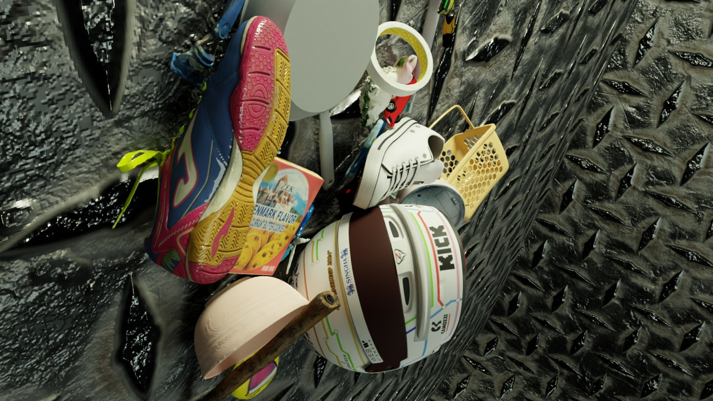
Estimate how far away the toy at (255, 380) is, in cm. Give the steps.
Endpoints: (234, 367), (277, 367)
Actual size: about 6.7 cm
Apparent size = 277 - 234 = 43 px
Focal length: about 510 px
Distance = focal length * actual size / apparent size = 510 * 6.7 / 43 = 79.5 cm
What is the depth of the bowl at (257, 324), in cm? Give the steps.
Endpoints: (201, 375), (301, 294)
Actual size: about 16.0 cm
Apparent size = sqrt((301 - 201)^2 + (375 - 294)^2) = 129 px
Distance = focal length * actual size / apparent size = 510 * 16.0 / 129 = 63.3 cm
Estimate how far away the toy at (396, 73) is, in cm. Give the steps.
Endpoints: (415, 55), (363, 125)
Actual size: about 11.8 cm
Apparent size = sqrt((415 - 363)^2 + (125 - 55)^2) = 87 px
Distance = focal length * actual size / apparent size = 510 * 11.8 / 87 = 69.2 cm
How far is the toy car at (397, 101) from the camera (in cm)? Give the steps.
Endpoints: (414, 76), (386, 123)
Actual size: about 8.2 cm
Apparent size = sqrt((414 - 386)^2 + (123 - 76)^2) = 55 px
Distance = focal length * actual size / apparent size = 510 * 8.2 / 55 = 76.0 cm
